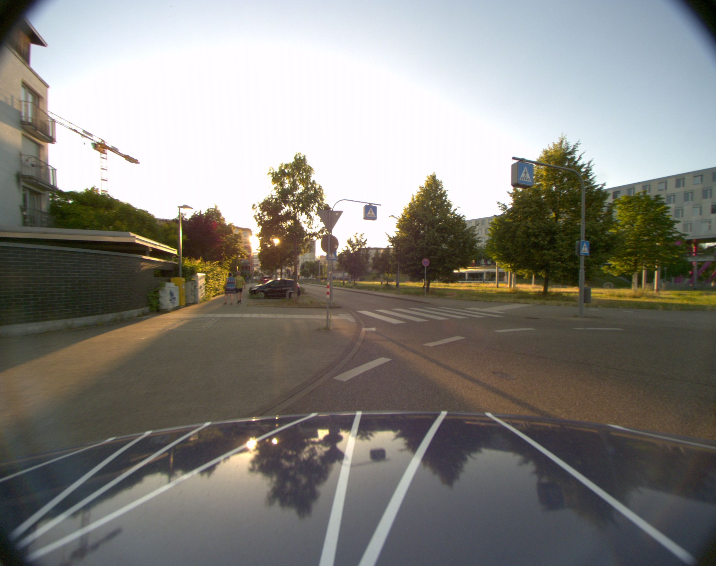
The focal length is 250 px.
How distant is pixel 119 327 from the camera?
7.16m

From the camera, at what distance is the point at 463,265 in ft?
71.0

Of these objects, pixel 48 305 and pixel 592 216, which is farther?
pixel 592 216

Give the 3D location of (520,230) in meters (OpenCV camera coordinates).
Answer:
(10.67, -3.68, 16.70)

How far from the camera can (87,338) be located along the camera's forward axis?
591cm

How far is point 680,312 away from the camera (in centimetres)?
1181

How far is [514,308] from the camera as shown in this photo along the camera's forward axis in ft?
46.3

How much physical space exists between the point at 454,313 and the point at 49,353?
517 inches

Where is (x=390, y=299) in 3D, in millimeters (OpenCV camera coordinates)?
(2546, 1147, 20488)

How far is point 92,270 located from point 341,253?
1303 inches

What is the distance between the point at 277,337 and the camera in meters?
6.84

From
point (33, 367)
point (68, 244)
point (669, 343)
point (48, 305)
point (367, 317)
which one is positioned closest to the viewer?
point (33, 367)

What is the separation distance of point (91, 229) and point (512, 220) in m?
26.4

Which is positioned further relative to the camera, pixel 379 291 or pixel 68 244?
pixel 379 291

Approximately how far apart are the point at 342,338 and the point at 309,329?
1.48m

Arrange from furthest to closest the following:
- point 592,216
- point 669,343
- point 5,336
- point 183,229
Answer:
point 183,229 > point 592,216 > point 669,343 > point 5,336

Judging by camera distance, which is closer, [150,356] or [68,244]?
[150,356]

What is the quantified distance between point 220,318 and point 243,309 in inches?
96.3

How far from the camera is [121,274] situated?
24.3 feet

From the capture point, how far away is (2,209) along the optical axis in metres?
12.0

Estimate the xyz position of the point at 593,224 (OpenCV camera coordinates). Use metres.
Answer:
(13.28, -3.47, 14.28)

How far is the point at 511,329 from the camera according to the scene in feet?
27.9

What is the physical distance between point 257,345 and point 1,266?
5.26 m
